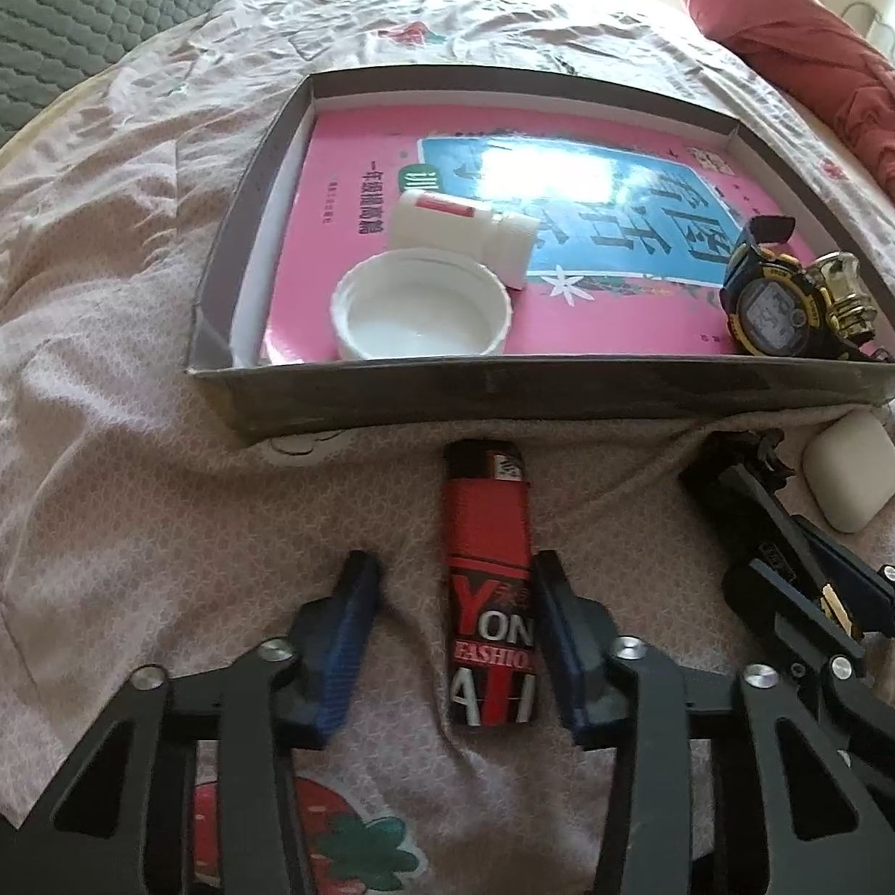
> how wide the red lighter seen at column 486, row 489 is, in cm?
2.0
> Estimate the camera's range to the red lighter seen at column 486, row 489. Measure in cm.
11.6
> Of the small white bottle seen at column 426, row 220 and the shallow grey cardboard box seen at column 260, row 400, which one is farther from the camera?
small white bottle
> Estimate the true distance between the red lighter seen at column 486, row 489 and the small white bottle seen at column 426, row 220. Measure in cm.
8.5
